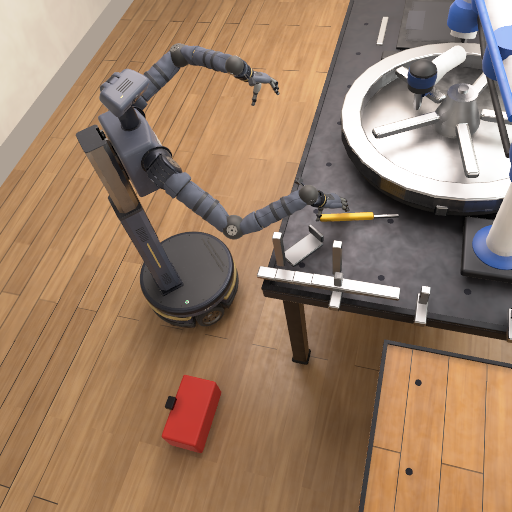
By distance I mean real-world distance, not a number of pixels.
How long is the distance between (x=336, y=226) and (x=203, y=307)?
913 millimetres

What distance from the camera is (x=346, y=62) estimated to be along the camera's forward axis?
2595mm

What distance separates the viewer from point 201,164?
11.515 ft

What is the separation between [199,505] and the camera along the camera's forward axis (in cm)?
226.6

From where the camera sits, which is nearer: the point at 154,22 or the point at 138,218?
the point at 138,218

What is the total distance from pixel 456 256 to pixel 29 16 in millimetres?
3934

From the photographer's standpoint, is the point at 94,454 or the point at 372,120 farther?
the point at 94,454

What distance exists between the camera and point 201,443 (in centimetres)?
234.6

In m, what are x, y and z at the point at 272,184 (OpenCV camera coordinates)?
(0.112, -0.485, 3.311)

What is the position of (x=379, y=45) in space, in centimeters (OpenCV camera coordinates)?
(66.8, -113.9, 263.8)

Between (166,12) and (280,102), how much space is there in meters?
1.854

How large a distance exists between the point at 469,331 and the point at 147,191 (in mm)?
1332

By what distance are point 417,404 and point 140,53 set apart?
13.003 ft

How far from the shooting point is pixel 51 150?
3.821 meters

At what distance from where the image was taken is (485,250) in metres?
1.764

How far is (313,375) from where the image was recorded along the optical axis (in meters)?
2.536

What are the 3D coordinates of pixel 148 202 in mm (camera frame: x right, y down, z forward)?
(-744, -370, 3373)

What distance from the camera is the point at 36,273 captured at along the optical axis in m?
3.159

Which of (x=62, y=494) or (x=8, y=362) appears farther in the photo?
(x=8, y=362)

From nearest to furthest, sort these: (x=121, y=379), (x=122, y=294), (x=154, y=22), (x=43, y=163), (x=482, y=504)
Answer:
(x=482, y=504)
(x=121, y=379)
(x=122, y=294)
(x=43, y=163)
(x=154, y=22)

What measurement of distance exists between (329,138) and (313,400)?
4.252ft

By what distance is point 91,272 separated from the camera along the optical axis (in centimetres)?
310.4

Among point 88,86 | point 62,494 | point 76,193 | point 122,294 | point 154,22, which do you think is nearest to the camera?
point 62,494
